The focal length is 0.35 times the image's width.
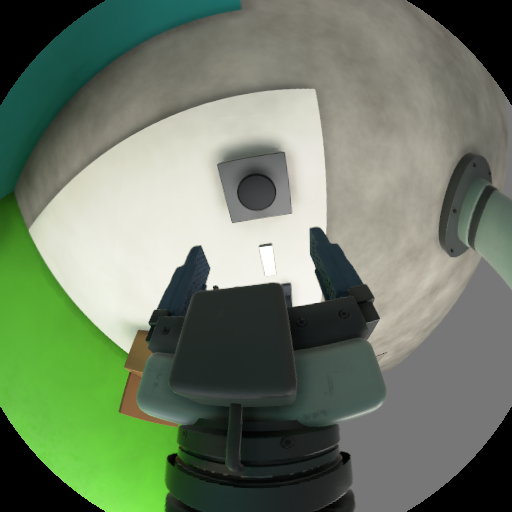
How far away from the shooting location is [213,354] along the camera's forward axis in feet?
0.126

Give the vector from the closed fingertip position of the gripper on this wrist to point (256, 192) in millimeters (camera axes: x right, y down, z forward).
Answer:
(0, -98, 123)

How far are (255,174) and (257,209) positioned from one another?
2.39 inches

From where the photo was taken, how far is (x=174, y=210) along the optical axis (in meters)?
0.377

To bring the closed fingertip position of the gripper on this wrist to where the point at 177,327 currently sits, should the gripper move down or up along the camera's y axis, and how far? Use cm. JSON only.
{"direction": "down", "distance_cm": 3.9}

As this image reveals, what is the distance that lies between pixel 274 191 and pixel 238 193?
0.195 ft

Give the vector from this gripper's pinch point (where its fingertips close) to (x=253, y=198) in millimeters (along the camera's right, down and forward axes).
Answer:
(-5, -90, 129)

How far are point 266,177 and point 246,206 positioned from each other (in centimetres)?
6.0

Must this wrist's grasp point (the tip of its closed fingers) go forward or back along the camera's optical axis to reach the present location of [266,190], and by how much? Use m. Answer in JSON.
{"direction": "forward", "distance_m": 0.121}

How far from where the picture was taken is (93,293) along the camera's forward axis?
1.870ft

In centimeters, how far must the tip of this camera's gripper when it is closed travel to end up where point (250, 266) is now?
31.7

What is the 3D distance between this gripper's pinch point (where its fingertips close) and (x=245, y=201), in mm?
158

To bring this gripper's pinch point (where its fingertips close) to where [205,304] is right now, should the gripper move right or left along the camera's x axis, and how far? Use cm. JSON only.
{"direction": "left", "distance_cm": 1.6}

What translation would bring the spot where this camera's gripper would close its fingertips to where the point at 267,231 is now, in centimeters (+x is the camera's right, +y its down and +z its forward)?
(2.6, -5.1, 25.5)

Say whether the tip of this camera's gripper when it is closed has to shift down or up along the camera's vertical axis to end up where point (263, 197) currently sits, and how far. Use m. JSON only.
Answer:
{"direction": "up", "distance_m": 0.091}

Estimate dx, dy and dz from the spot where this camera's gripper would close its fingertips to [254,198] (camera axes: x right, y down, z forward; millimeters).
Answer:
(-3, -90, 129)

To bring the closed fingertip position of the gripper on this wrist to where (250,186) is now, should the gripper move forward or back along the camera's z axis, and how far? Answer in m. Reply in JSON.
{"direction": "forward", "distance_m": 0.117}

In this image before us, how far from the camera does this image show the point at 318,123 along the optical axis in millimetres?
269

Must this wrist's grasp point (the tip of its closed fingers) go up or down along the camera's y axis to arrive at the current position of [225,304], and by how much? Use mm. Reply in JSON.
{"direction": "down", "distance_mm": 20}

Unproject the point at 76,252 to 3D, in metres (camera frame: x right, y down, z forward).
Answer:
(-0.687, -0.013, 0.438)
